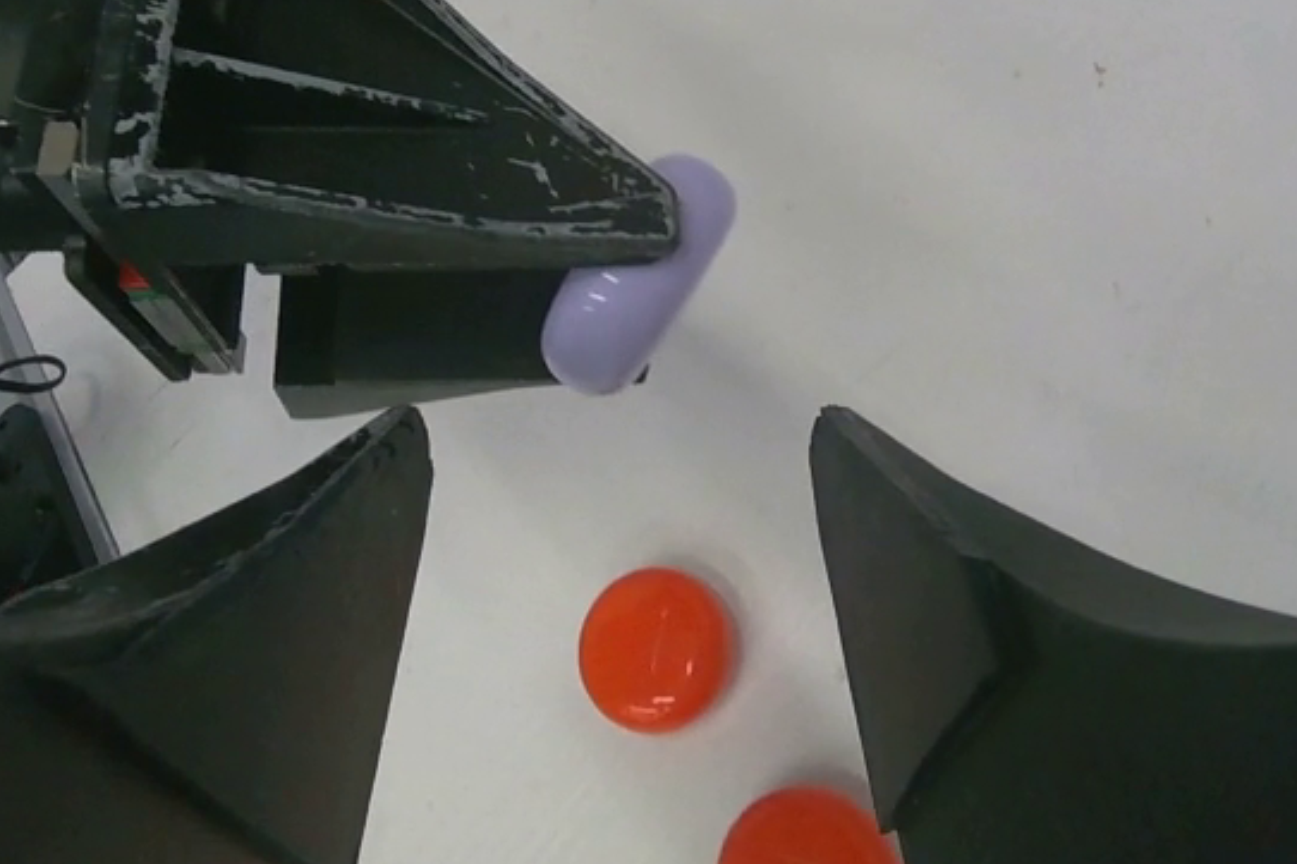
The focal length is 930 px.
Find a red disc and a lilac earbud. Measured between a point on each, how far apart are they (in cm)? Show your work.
Red disc: at (656, 640), depth: about 27.9 cm
Lilac earbud: at (613, 312), depth: about 15.6 cm
Difference in the image plane: about 9.8 cm
Depth difference = 27.9 - 15.6 = 12.3 cm
Distance = sqrt(difference in the image plane^2 + depth difference^2) = sqrt(9.8^2 + 12.3^2) = 15.7 cm
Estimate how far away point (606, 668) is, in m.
0.282
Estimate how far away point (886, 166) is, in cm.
35.3
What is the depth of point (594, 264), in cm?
15.4
